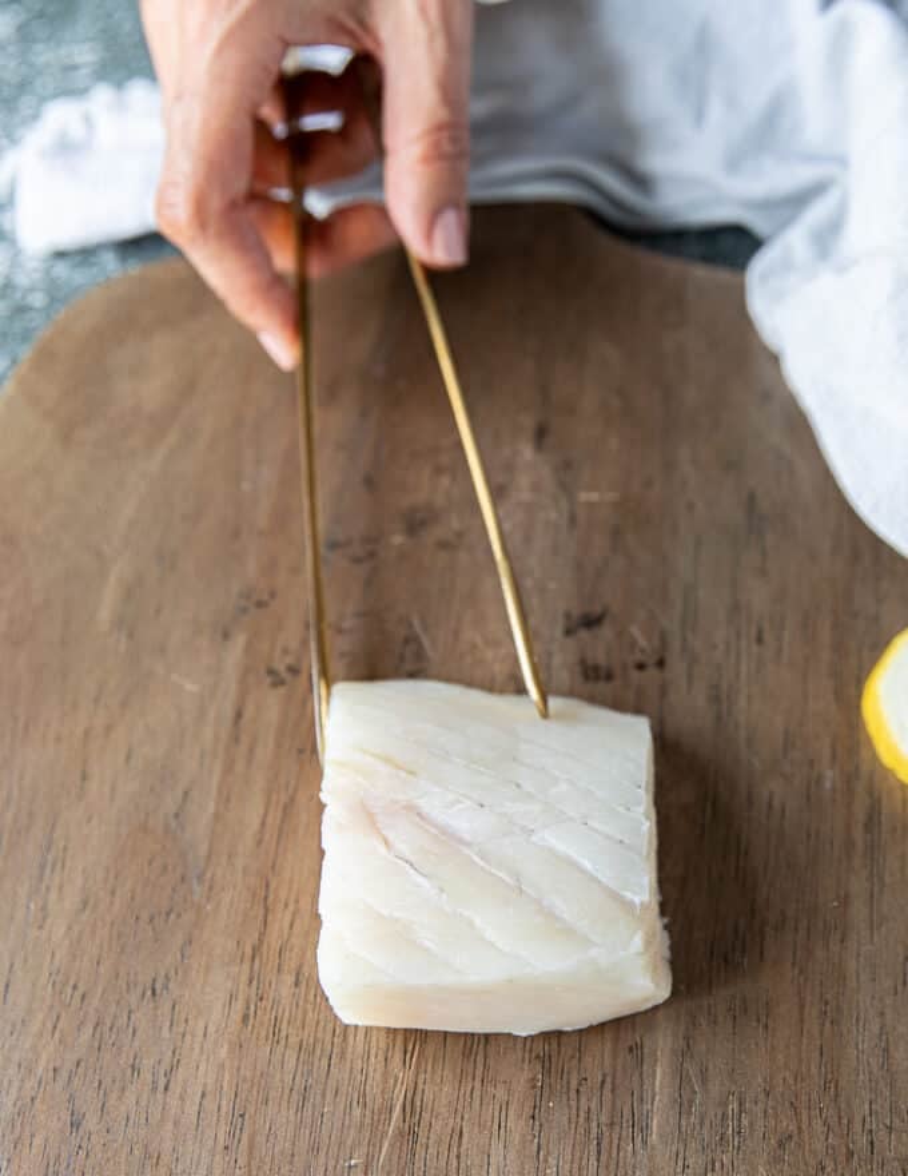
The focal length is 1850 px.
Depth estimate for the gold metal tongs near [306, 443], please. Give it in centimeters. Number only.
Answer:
40.4
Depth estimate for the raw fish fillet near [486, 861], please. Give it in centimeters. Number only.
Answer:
34.3
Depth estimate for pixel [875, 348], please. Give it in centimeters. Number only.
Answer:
38.7
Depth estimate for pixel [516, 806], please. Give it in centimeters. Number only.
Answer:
34.9
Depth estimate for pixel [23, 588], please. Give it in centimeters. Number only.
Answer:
40.7
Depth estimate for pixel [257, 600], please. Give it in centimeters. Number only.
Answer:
40.2
